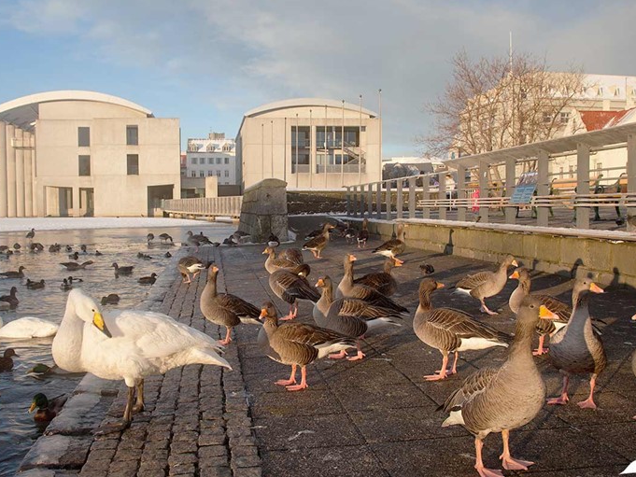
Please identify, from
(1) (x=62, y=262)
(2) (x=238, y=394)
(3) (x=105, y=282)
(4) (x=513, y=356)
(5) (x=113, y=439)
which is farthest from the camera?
(1) (x=62, y=262)

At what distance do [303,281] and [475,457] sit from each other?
625cm

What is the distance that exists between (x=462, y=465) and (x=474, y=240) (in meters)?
12.6

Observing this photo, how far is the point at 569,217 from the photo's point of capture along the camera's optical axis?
22636 millimetres

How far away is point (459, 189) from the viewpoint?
1769 cm

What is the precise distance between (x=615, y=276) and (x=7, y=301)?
12.6 meters

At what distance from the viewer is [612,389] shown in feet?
18.8

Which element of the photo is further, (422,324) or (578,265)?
(578,265)

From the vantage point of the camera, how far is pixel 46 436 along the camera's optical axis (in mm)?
4930

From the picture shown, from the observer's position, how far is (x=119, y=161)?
6857cm

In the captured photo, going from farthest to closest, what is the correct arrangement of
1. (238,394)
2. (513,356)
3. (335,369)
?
(335,369) → (238,394) → (513,356)

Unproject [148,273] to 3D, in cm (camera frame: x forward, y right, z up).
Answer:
(1953, -573, -117)

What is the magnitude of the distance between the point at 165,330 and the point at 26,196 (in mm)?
80067

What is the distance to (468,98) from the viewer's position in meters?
42.0

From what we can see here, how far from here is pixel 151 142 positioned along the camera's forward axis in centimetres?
6918

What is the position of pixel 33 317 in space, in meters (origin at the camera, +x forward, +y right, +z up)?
(10.48, -5.26, -1.47)

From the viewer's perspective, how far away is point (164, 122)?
227 feet

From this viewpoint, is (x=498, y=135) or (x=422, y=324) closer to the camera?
(x=422, y=324)

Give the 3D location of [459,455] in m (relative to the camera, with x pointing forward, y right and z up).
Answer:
(4.33, 1.02, -1.57)

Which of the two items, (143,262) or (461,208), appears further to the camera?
(143,262)

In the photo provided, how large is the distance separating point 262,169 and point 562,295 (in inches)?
2420

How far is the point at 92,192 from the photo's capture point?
245 feet

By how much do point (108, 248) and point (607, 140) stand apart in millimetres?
24055
